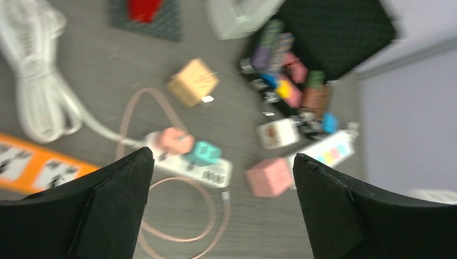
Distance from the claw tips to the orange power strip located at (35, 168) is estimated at 24.5 cm.
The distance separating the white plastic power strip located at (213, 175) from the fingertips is 26.2 cm.
